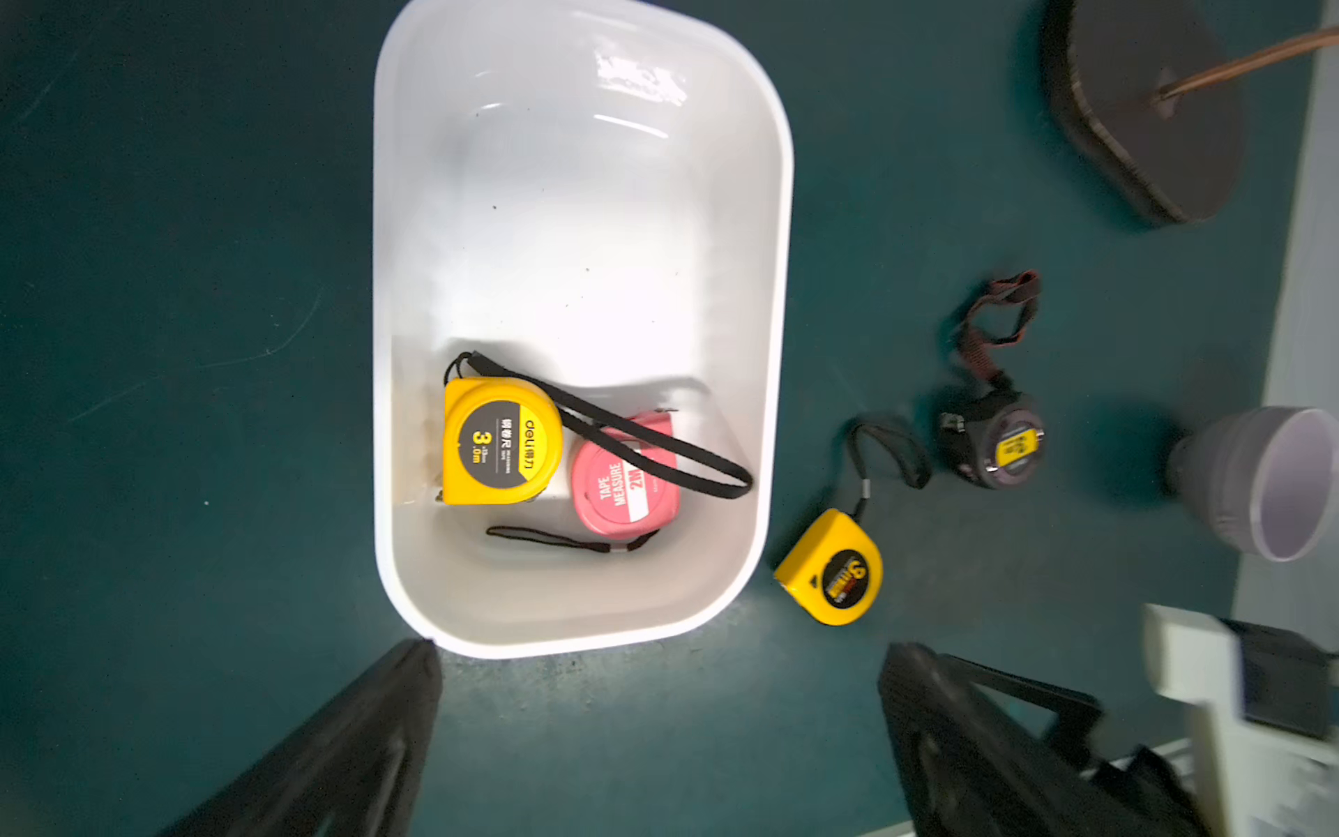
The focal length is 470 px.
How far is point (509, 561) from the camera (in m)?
0.238
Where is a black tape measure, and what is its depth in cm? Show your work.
Position in the image: (992, 431)
Endpoints: (986, 286), (992, 488)
Apparent size = √((992 − 986)² + (488 − 286)²) = 202 px
Real size ≈ 12.8 cm
Depth = focal length × real size / apparent size = 470 × 12.8 / 202 = 29.8 cm
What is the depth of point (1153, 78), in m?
0.331
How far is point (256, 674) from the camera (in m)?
0.221
